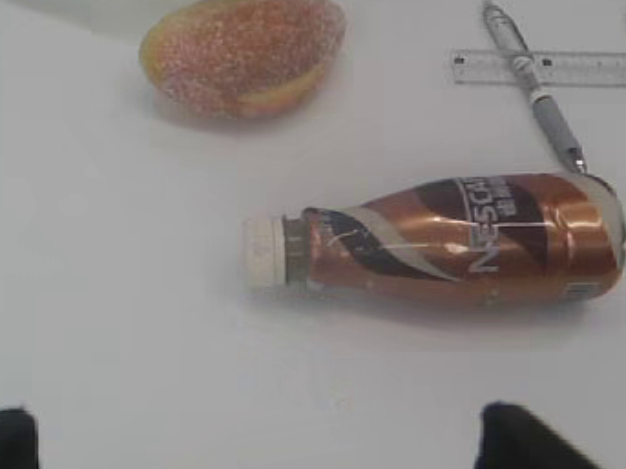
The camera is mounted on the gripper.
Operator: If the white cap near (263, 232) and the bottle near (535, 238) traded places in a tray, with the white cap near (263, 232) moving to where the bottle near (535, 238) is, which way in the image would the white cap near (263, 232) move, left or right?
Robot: right
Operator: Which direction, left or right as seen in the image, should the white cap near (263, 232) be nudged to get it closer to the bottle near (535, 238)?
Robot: right
